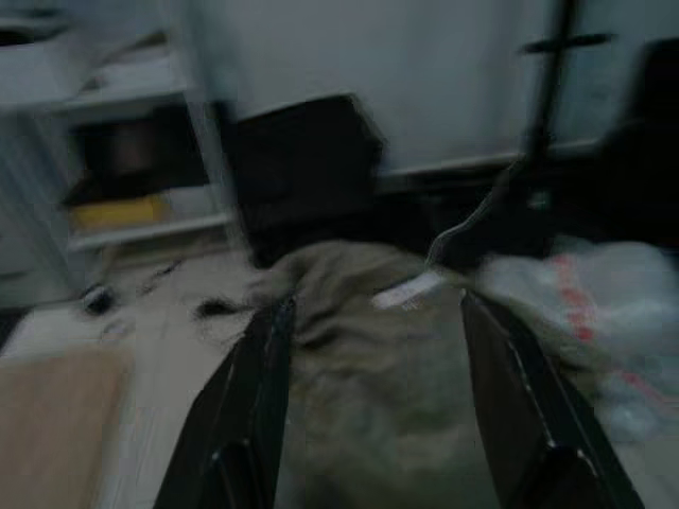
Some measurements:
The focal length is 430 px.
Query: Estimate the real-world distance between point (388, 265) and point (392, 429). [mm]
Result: 253 millimeters or so.
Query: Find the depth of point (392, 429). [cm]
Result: Roughly 62.4 centimeters.
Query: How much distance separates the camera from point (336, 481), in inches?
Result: Maybe 23.9 inches.
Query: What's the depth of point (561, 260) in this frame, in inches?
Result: 40.8 inches from the camera.
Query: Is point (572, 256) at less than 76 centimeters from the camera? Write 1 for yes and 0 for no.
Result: 0
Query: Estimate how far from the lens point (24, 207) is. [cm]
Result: Point (24, 207) sits about 121.2 centimeters away.
